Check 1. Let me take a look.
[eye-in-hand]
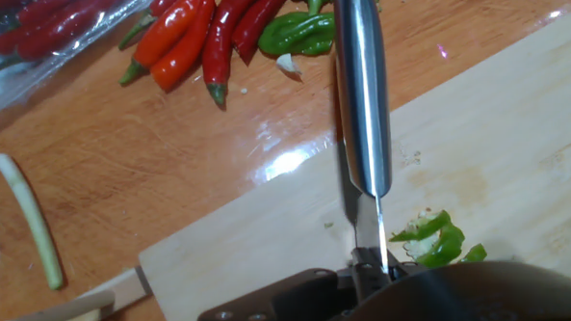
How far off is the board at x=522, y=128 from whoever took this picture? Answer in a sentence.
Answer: From the viewpoint of this photo, the board at x=522, y=128 is 27.7 cm away.
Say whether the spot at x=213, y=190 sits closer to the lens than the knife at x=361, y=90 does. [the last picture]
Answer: No.
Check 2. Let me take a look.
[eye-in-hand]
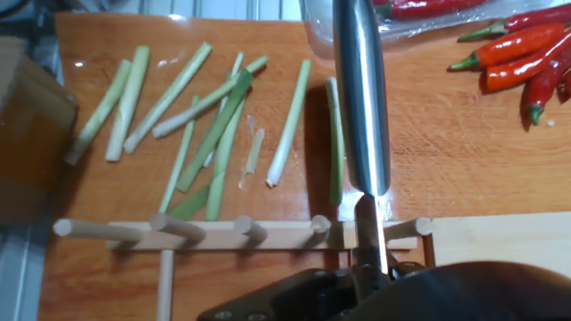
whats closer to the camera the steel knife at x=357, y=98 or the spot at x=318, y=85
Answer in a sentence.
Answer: Of the spot at x=318, y=85 and the steel knife at x=357, y=98, the one nearer the lens is the steel knife at x=357, y=98.
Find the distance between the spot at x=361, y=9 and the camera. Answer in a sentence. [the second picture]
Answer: Along the camera's viewing axis, the spot at x=361, y=9 is 18.1 cm out.
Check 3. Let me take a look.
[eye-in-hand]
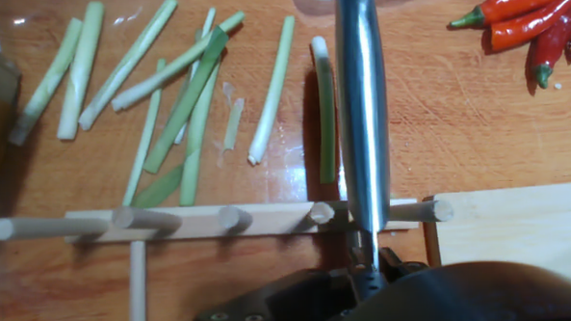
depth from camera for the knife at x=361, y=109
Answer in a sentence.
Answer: The camera sees the knife at x=361, y=109 at a depth of 17.4 cm.
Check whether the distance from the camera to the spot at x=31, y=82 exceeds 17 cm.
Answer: Yes.
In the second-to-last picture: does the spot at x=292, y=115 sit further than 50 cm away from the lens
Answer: No.
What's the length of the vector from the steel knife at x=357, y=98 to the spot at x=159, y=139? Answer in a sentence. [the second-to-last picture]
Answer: Going straight from the steel knife at x=357, y=98 to the spot at x=159, y=139 covers 20.2 cm.
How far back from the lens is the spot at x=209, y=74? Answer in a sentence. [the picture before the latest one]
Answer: In camera coordinates, the spot at x=209, y=74 has a depth of 34.6 cm.
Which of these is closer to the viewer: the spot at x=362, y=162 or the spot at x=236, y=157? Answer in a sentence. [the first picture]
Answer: Comparing how far the spot at x=362, y=162 and the spot at x=236, y=157 are from the camera, the nearer is the spot at x=362, y=162.
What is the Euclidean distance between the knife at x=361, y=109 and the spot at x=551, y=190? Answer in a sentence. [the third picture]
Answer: Going straight from the knife at x=361, y=109 to the spot at x=551, y=190 covers 17.2 cm.
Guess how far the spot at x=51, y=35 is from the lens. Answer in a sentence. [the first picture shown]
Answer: Along the camera's viewing axis, the spot at x=51, y=35 is 29.5 cm out.
